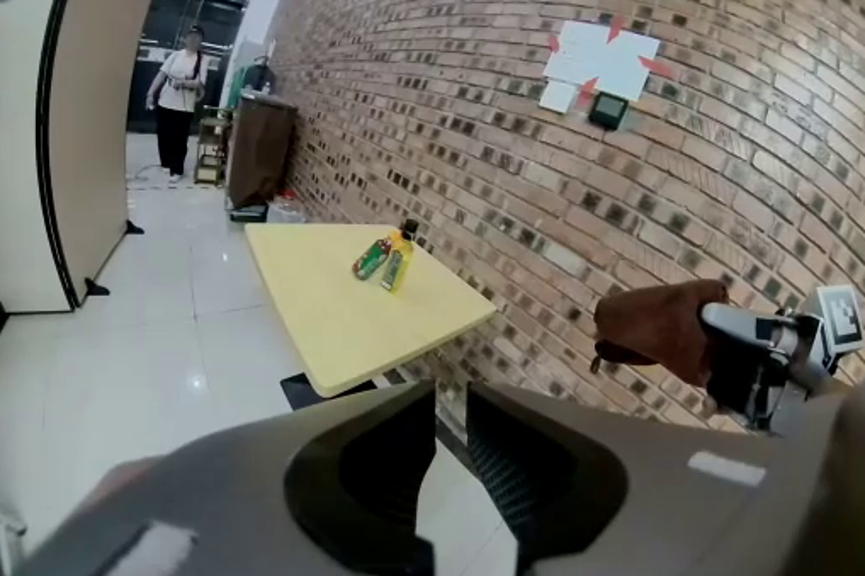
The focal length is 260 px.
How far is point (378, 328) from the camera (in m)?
0.550
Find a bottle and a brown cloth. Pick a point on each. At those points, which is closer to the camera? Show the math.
Bottle: pixel (367, 264), depth ≈ 65.4 cm
Brown cloth: pixel (643, 327), depth ≈ 21.8 cm
Comparison: 21.8 < 65.4
Answer: brown cloth
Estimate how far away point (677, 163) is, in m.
0.497
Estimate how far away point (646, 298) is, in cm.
22.5
